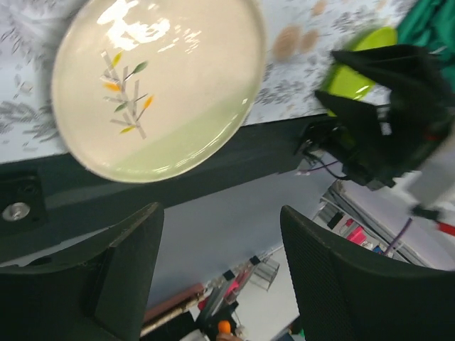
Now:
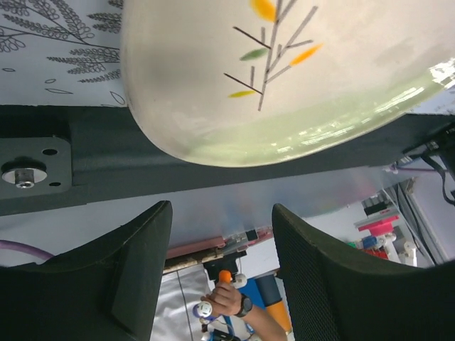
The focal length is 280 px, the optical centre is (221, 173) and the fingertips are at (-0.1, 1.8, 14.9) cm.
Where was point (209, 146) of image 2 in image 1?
[126, 168]
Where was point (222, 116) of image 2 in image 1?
[123, 146]
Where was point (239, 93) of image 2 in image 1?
[125, 130]
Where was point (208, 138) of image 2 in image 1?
[122, 162]
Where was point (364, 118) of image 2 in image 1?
[221, 130]
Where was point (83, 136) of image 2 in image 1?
[48, 178]
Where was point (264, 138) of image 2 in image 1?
[159, 156]
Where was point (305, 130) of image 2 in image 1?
[184, 146]
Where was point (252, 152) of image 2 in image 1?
[158, 168]
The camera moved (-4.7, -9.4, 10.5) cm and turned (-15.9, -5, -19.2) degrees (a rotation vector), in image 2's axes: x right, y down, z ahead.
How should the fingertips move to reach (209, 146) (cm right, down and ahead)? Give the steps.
Match in image 1: (126, 168)
Lens distortion: small
With the camera's turn undone = (126, 168) rotated by (15.9, 5, 19.2) degrees = (168, 62)
Shift in y = 62 − 146 = -84 px
Pixels from centre = 62 − 173 = -111 px
Depth = (focal length × move down − pixels from centre × move ahead) / shift = (280 × (-9.4) − (-111) × 10.5) / (-84) = (-2632 − (-1165.5)) / (-84) = -1466.5 / (-84) = 17.5 cm
Right of the camera = (x − centre x) × depth / focal length = (209 − 221) × 17.5 / 280 = -0.8 cm
Down from the camera = (y − centre y) × depth / focal length = (146 − 173) × 17.5 / 280 = -1.7 cm
From the fingertips = (right, down, depth) − fingertips = (-0.8, -1.7, 17.5) − (-0.1, 1.8, 14.9) = (-0.7, -3.5, 2.6) cm
If I closed now, would that point be between the fingertips? no
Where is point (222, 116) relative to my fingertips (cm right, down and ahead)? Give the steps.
Match in image 1: (123, 146)
Lens distortion: small
With the camera's turn undone = (123, 146) rotated by (15.9, 5, 19.2) degrees = (171, 37)
Shift in y = 37 − 116 = -79 px
Pixels from centre = 37 − 173 = -136 px
Depth = (focal length × move down − pixels from centre × move ahead) / shift = (280 × (-9.4) − (-136) × 10.5) / (-79) = (-2632 − (-1428)) / (-79) = -1204 / (-79) = 15.2 cm
Right of the camera = (x − centre x) × depth / focal length = (222 − 221) × 15.2 / 280 = 0.1 cm
Down from the camera = (y − centre y) × depth / focal length = (116 − 173) × 15.2 / 280 = -3.1 cm
From the fingertips = (right, down, depth) − fingertips = (0.1, -3.1, 15.2) − (-0.1, 1.8, 14.9) = (0.2, -4.9, 0.3) cm
If I closed now, would that point be between the fingertips? no
